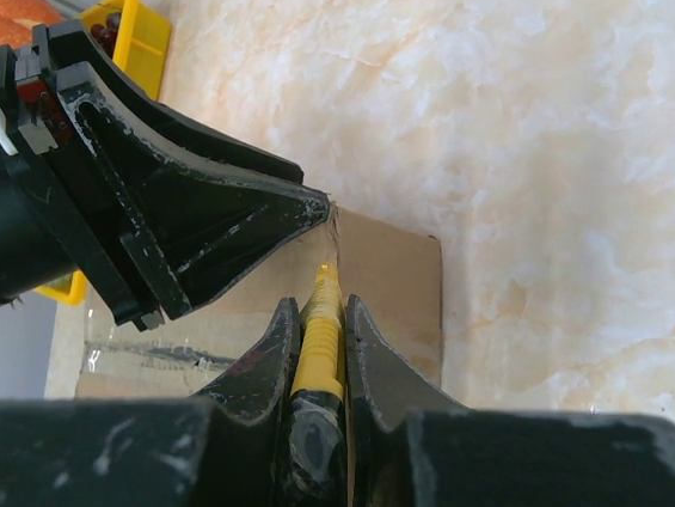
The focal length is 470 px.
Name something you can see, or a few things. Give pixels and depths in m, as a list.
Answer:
- yellow knife [315,356]: 0.097 m

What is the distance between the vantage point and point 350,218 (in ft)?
0.770

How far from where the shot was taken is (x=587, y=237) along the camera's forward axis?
0.800 feet

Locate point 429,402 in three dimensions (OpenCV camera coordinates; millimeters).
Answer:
(15, 24, 75)

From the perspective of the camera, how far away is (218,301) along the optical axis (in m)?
0.268

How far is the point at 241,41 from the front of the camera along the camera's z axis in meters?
0.476

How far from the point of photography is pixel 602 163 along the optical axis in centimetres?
24.4

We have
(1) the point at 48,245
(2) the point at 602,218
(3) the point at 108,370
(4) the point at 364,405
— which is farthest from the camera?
(3) the point at 108,370

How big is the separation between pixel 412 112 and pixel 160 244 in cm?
21.5

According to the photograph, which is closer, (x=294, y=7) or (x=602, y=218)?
(x=602, y=218)

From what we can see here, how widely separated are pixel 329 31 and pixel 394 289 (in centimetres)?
25.3

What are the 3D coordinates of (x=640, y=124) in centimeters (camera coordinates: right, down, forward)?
(15.5, -6.6, 23.4)

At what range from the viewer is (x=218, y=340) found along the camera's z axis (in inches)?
10.39

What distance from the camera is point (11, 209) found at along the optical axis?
6.11 inches

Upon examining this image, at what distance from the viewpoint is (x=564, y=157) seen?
0.842 ft

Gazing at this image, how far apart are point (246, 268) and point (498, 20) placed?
0.228m

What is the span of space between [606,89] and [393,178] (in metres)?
0.139

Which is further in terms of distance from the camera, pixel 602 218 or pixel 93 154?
pixel 602 218
